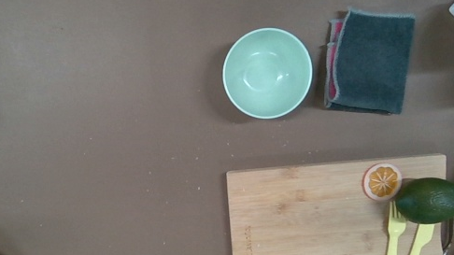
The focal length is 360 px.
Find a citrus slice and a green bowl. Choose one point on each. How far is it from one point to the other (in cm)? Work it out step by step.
Citrus slice: at (383, 177), depth ≈ 53.6 cm
Green bowl: at (266, 71), depth ≈ 52.2 cm
Offset in the image plane ≈ 23.5 cm
Depth offset = 53.6 - 52.2 = 1.4 cm
Total distance = sqrt(offset in the image plane^2 + depth offset^2) = sqrt(23.5^2 + 1.4^2) = 23.5 cm
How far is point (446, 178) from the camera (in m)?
0.549
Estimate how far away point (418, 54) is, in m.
0.520
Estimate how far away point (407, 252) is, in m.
0.558
